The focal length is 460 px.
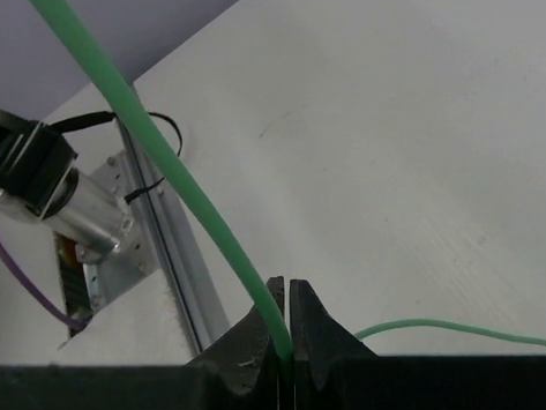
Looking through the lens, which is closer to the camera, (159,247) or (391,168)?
(391,168)

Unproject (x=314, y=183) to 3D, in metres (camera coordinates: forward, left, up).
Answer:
(0.427, -0.039, 0.021)

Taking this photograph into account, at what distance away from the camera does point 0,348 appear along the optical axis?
50.6cm

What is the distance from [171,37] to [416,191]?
484mm

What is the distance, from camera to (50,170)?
409mm

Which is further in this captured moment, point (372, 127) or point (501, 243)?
point (372, 127)

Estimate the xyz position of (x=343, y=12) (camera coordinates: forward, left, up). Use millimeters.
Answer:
(531, -83, 225)

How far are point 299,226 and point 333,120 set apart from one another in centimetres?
11.9

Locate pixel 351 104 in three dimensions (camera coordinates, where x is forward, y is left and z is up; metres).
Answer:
(0.455, -0.079, 0.101)

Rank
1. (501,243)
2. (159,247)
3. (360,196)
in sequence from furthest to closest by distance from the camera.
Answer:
(159,247) > (360,196) > (501,243)

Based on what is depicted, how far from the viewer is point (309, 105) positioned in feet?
1.57

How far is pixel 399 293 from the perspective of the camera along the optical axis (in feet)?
1.11

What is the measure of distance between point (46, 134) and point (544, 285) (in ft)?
1.35

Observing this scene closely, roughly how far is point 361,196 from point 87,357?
30.3 cm

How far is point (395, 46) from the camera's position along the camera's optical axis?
1.530 feet

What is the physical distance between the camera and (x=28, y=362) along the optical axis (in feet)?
1.56

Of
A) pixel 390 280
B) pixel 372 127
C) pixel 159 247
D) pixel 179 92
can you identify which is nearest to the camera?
pixel 390 280

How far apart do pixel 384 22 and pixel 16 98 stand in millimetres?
533

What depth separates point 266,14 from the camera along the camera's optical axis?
1.969 ft

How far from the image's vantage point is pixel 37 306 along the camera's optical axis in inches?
20.18

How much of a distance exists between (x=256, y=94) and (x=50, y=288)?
1.056ft

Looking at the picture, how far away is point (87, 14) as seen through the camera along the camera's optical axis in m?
0.63

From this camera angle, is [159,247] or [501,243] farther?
[159,247]
